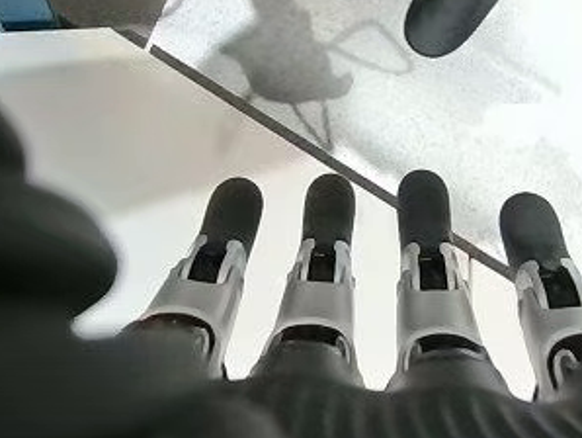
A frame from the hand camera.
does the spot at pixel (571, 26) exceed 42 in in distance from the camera No.
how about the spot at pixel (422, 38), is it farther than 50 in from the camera No.
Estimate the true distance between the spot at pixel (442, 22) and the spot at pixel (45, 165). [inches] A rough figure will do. 14 in.
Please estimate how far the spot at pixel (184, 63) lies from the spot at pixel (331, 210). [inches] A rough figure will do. 21 in.
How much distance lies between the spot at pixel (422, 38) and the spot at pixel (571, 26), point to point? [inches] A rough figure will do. 6 in.
